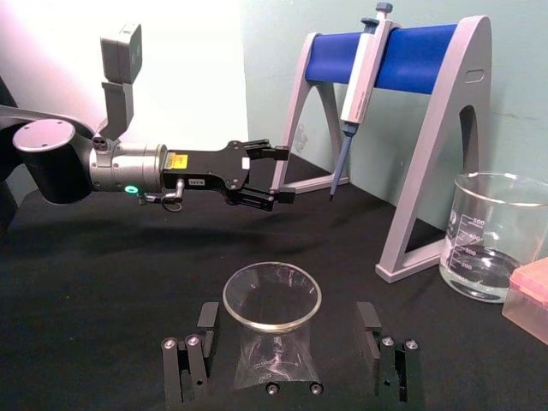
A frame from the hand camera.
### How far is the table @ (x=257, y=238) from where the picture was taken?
19.1 inches

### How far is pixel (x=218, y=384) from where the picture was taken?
10.7 inches

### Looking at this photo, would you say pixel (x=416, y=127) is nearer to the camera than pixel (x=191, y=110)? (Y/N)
Y

